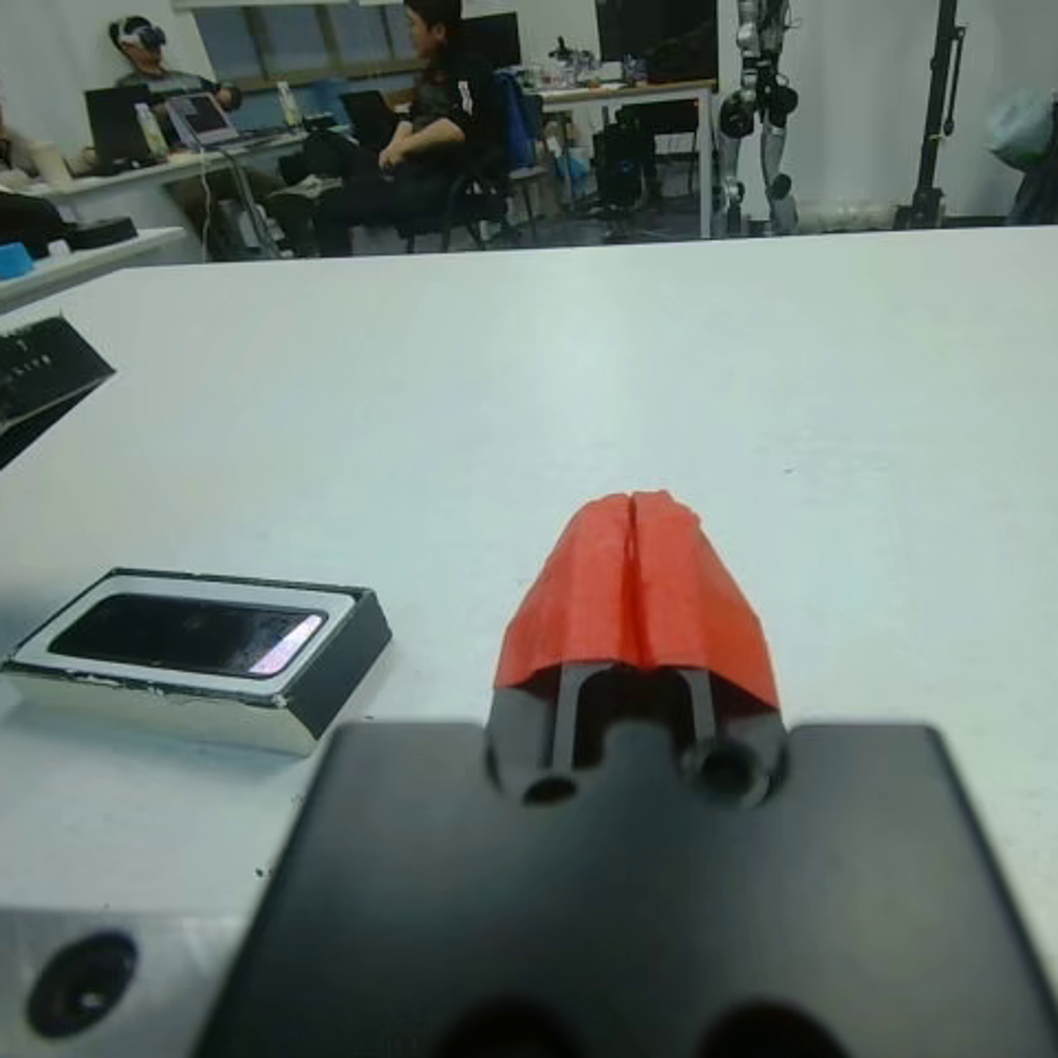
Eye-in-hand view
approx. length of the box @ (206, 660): 11.0cm
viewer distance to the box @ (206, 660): 18.9cm
